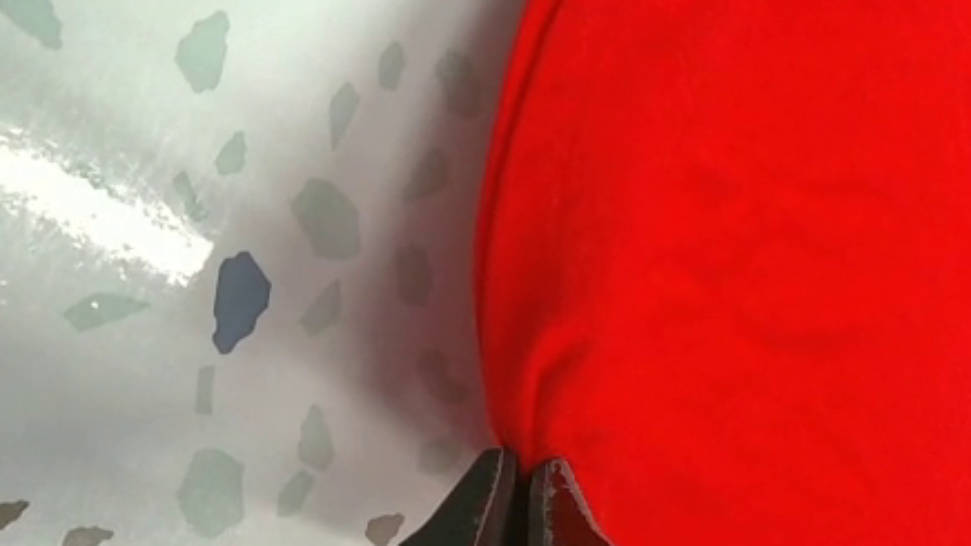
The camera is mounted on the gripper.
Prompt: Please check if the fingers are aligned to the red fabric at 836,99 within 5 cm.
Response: no

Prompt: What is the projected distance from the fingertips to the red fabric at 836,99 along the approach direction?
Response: In the gripper's forward direction, the gap from the tips to the red fabric at 836,99 measures 19.5 cm.

